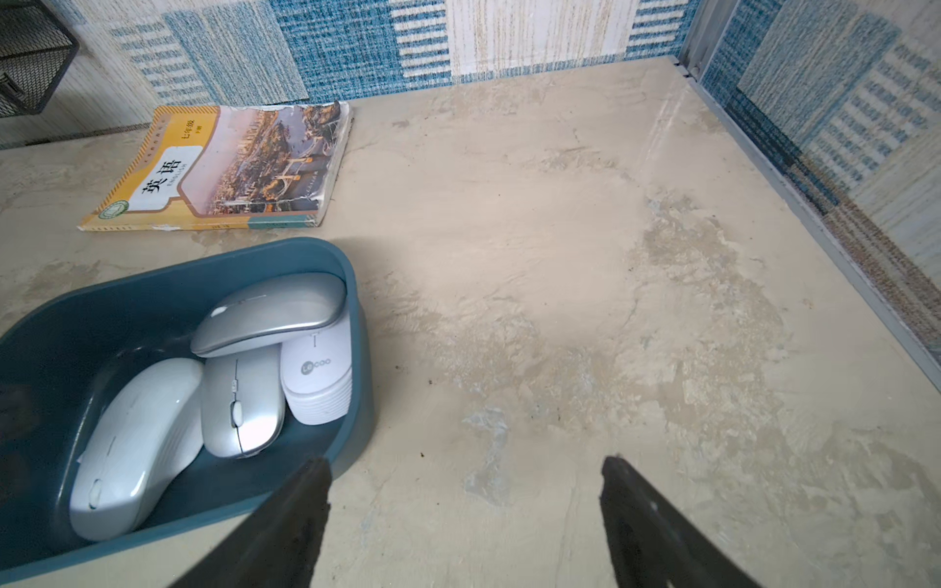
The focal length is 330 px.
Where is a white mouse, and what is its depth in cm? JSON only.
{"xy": [145, 442], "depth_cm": 22.2}
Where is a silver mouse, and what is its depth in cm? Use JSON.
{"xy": [243, 397], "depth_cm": 23.4}
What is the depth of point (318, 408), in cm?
22.9
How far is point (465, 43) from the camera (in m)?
0.459
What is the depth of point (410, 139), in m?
0.407
